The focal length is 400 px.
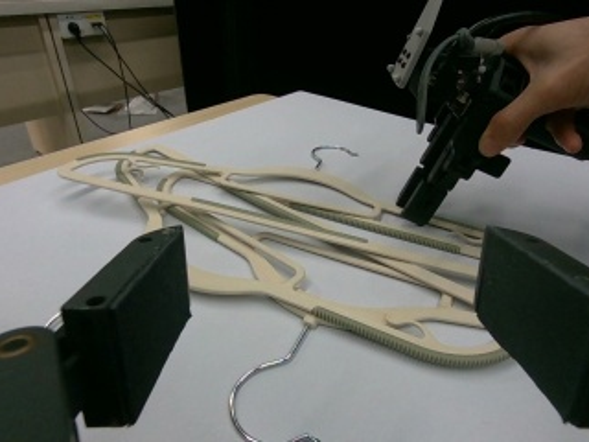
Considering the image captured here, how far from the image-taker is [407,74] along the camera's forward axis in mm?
286

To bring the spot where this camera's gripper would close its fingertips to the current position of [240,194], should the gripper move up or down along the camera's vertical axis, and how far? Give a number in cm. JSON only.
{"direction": "up", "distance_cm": 3.3}

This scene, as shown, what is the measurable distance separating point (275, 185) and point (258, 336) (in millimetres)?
193

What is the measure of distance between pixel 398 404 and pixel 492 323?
132mm

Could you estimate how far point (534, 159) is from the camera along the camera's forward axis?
471 mm

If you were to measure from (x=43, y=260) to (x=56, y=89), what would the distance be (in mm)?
1559

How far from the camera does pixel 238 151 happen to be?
471mm

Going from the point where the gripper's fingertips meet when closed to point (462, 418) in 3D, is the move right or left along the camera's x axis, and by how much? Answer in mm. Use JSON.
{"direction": "right", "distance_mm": 75}

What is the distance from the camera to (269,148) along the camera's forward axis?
0.484 m

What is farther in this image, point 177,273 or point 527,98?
point 527,98

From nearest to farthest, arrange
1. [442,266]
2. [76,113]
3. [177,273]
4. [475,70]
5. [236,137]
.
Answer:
[177,273] → [475,70] → [442,266] → [236,137] → [76,113]

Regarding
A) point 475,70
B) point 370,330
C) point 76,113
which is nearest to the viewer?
point 370,330

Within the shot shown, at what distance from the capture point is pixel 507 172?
0.444 metres

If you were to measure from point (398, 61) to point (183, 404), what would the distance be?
272mm

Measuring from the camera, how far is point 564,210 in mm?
376

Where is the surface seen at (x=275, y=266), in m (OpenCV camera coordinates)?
(-0.014, 0.034, 0.298)

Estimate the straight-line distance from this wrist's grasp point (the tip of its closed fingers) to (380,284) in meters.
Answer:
0.182

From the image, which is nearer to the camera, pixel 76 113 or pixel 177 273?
pixel 177 273

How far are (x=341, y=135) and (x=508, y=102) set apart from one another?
273 millimetres

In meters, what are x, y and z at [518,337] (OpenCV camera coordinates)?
(0.049, 0.026, 0.086)

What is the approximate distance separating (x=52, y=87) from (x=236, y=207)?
1.558 meters

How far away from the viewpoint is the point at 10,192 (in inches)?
15.13

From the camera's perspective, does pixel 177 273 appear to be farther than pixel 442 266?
No

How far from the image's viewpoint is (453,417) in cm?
20.2

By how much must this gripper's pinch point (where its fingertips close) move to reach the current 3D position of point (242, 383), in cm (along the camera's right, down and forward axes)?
(-3.9, 8.0, 10.1)

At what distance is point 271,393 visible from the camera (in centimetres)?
21.1

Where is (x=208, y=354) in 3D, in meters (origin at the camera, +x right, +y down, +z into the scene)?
(-0.049, 0.077, 0.230)
